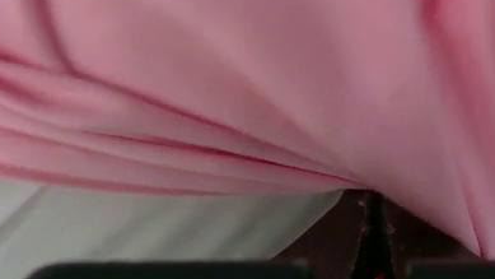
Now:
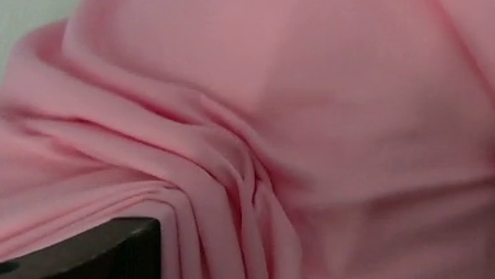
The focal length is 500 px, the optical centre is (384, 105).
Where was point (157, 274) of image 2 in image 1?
on the gripper
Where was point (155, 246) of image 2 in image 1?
on the gripper
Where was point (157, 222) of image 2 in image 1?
on the gripper
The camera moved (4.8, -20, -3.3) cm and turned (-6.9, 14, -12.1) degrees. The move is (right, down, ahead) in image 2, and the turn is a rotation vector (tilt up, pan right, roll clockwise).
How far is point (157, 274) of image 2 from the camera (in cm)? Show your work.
Same point in image 1: it moves with the camera, so can't triangulate
Estimated depth ~ 9.7 cm
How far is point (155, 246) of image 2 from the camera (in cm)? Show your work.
Same point in image 1: it moves with the camera, so can't triangulate
Estimated depth ~ 9.7 cm
